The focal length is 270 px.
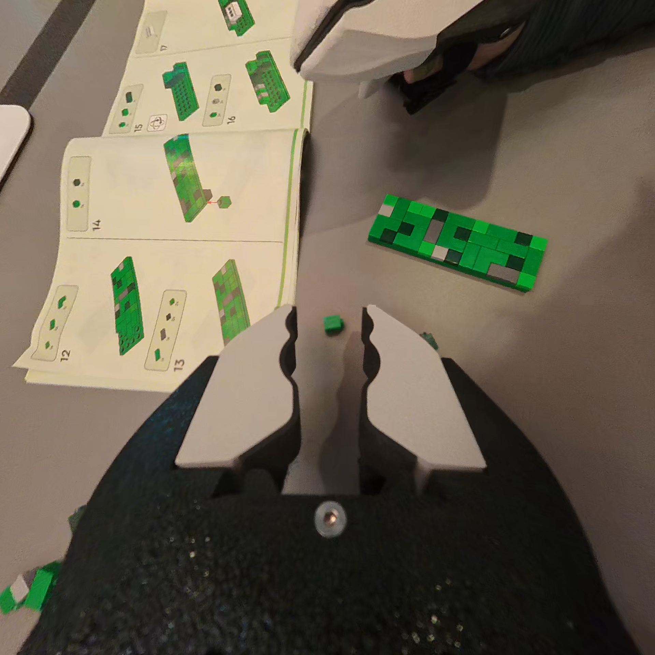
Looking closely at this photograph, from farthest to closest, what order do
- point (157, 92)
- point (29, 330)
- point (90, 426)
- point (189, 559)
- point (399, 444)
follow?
point (157, 92) → point (29, 330) → point (90, 426) → point (399, 444) → point (189, 559)

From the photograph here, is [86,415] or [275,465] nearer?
[275,465]

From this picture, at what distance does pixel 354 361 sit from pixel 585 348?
12.1cm

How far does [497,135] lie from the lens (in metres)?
0.185

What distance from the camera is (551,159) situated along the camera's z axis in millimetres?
175

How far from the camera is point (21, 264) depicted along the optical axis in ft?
0.689

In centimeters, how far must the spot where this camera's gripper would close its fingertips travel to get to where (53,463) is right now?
19.1

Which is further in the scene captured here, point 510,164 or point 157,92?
point 157,92

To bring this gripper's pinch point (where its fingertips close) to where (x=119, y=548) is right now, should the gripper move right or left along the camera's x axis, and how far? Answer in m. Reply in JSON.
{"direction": "left", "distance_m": 0.037}

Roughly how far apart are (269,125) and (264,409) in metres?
0.225

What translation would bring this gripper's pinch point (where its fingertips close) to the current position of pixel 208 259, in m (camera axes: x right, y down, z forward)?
(-0.081, -0.037, 0.042)

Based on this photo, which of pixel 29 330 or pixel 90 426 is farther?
pixel 29 330

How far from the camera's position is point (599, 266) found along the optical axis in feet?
0.506

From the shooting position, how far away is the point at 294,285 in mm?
176

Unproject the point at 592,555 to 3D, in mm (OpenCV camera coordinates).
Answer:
(47, 41, 49)

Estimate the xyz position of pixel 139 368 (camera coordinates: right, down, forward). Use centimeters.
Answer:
(-11.9, 2.6, 17.4)

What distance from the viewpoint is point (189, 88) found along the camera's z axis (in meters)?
0.233

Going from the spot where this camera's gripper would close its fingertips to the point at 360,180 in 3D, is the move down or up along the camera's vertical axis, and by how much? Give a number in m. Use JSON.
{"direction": "up", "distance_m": 0.093}

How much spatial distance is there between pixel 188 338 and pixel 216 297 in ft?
0.103

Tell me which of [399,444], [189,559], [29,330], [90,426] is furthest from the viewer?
[29,330]

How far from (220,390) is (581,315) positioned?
0.605 feet

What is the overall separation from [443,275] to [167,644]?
0.174m

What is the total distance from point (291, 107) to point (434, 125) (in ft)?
0.355

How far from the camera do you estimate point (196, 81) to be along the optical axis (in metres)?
0.234

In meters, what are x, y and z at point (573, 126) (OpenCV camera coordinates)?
(0.160, -0.131, 0.179)

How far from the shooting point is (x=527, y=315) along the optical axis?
153mm

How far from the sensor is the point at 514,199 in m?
0.172
